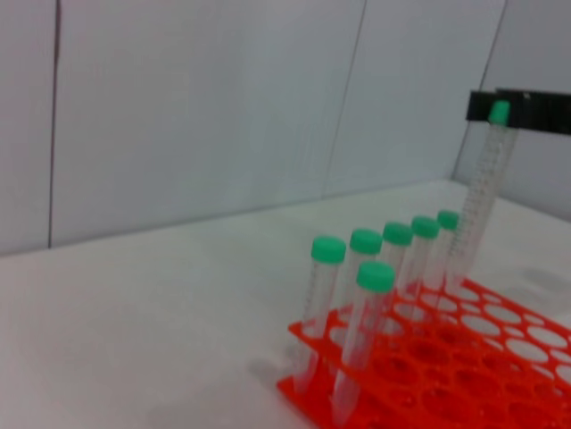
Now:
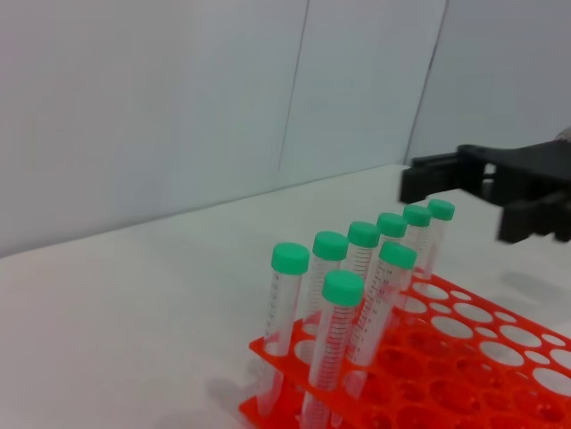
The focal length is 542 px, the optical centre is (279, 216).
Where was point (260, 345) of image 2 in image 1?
[298, 328]
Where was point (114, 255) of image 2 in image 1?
[168, 248]
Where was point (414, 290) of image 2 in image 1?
[446, 290]
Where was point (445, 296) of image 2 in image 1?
[476, 297]
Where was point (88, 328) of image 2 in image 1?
[145, 309]
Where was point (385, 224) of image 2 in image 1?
[419, 225]
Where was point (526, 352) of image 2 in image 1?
[551, 351]
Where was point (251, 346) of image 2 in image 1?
[289, 328]
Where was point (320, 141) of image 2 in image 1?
[363, 151]
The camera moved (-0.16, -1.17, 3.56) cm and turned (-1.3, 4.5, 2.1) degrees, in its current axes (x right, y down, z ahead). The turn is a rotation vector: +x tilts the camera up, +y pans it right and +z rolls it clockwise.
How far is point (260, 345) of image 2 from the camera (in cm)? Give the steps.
In image 1: (298, 328)
Lens distortion: small
With the camera's turn undone = (298, 328) rotated by (1.3, -4.5, -2.1) degrees = (259, 315)
Disparity in y = 315 - 345 = -30 px
Pixels from centre = 315 - 216 = 99 px
Depth = (focal length * move down - pixels from centre * move ahead) / disparity = (542 * (-1.17) - 99 * 3.56) / (-30) = (-634.14 - 352.44) / (-30) = -986.58 / (-30) = 32.9 cm
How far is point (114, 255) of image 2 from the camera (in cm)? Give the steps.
In image 1: (168, 248)
Lens distortion: small
With the camera's turn undone = (168, 248) rotated by (1.3, -4.5, -2.1) degrees = (124, 241)
Disparity in y = 241 - 255 = -14 px
Pixels from centre = 241 - 216 = 25 px
Depth = (focal length * move down - pixels from centre * move ahead) / disparity = (542 * (-1.17) - 25 * 3.56) / (-14) = (-634.14 - 89) / (-14) = -723.14 / (-14) = 51.7 cm
